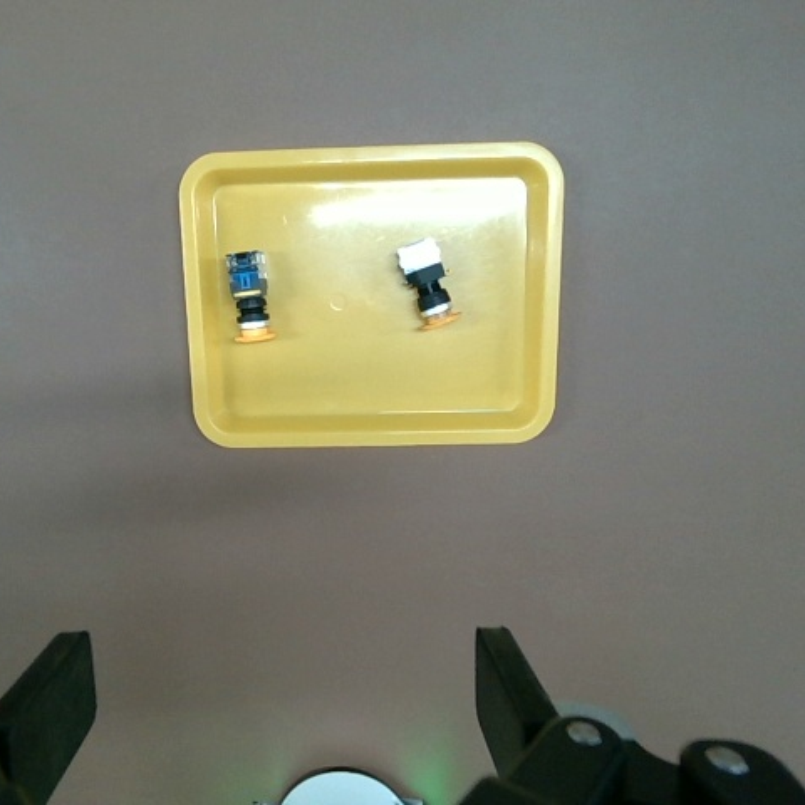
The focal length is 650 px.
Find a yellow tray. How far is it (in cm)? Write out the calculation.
Position in the image: (351, 373)
Edge pixels: (187, 301), (560, 291)
Size in the image = sqrt((560 - 187)^2 + (301 - 291)^2) = 373 px
Real size ≈ 33.2 cm
Distance = focal length * real size / size in the image = 650 * 33.2 / 373 = 57.9 cm
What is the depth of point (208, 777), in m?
0.715
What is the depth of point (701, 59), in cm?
54.7
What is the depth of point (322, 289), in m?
0.605
